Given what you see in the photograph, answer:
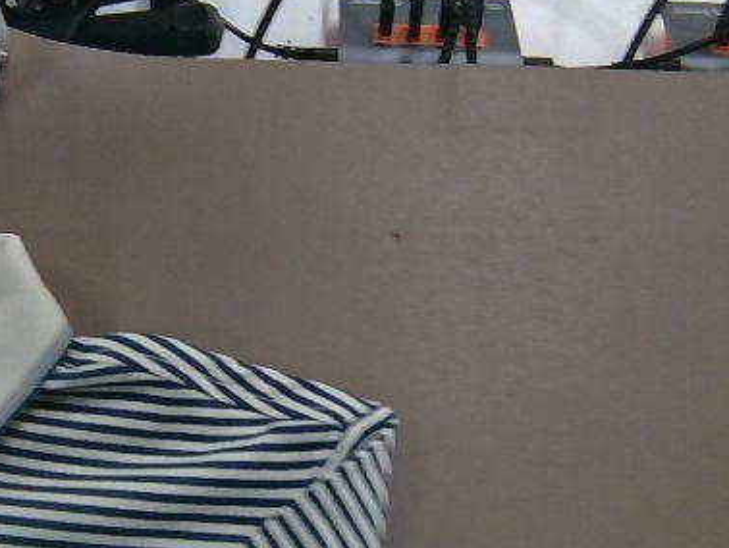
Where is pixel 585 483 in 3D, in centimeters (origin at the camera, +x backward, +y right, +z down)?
(-30.8, 7.6, 7.2)

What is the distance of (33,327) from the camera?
30.0cm

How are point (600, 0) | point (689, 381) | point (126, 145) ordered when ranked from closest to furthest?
point (689, 381) < point (126, 145) < point (600, 0)

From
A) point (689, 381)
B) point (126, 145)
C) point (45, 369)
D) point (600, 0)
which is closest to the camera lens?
point (45, 369)

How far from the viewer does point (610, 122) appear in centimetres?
37.0

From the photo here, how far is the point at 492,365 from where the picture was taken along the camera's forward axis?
323 millimetres

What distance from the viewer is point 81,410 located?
301 millimetres

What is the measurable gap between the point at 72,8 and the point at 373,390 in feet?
0.877

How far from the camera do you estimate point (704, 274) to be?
345 mm

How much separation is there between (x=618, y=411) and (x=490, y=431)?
0.152ft

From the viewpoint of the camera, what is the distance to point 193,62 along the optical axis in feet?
1.200

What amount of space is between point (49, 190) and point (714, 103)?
0.267 m

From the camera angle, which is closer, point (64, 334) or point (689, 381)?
point (64, 334)

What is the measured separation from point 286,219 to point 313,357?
56 mm

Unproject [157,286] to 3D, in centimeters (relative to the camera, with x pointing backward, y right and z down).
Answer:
(-32.6, -7.7, 0.5)

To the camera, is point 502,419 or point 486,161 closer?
point 502,419

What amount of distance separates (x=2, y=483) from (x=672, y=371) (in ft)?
0.783

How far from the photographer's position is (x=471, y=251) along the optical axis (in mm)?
341

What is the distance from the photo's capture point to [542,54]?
486mm

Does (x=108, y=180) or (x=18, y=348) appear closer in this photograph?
(x=18, y=348)

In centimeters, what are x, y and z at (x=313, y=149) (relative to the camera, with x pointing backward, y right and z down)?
(-35.3, -2.0, -4.8)

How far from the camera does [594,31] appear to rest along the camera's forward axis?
499 mm

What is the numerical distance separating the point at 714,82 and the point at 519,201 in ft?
0.334
